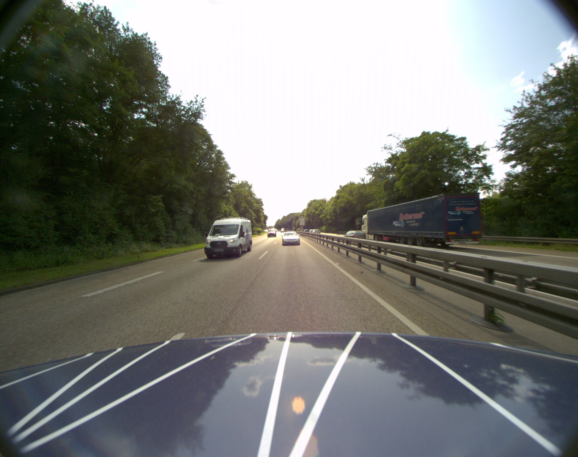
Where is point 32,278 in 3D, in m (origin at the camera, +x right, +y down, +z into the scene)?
(-9.99, 1.84, 7.88)

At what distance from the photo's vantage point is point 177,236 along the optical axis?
22.1 m

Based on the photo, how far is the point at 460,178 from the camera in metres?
25.5

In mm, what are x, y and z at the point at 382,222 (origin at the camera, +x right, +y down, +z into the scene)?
(10727, -944, 23596)

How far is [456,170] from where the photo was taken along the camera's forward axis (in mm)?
26548

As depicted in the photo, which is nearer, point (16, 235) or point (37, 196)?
point (16, 235)

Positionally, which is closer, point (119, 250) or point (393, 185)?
point (119, 250)

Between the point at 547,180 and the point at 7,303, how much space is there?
26.5m

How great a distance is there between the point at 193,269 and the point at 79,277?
4.19m

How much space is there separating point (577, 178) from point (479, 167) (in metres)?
14.3

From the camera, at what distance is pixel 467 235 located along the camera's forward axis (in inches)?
495

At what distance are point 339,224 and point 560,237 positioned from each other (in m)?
59.0

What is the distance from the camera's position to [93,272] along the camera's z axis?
8.93 meters

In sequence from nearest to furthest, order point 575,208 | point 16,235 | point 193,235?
point 16,235, point 575,208, point 193,235

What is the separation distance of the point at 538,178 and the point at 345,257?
15.8 meters

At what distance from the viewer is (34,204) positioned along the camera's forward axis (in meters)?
10.3

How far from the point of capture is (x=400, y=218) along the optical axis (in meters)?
19.8

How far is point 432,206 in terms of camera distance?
15.4 meters

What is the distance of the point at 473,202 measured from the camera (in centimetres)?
1250

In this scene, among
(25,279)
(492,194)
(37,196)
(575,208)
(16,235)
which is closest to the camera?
(25,279)

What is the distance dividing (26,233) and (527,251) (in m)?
28.0

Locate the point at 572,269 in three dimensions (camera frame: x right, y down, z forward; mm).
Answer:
(11418, 1557, 8197)

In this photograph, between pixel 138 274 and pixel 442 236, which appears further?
pixel 442 236
